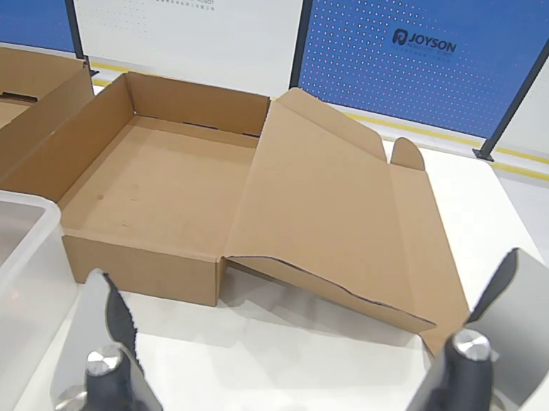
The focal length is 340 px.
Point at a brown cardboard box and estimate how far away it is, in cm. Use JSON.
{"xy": [161, 176], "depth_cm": 42.9}
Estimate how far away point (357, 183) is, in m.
0.440
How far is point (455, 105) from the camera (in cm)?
223.1
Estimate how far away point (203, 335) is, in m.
0.297
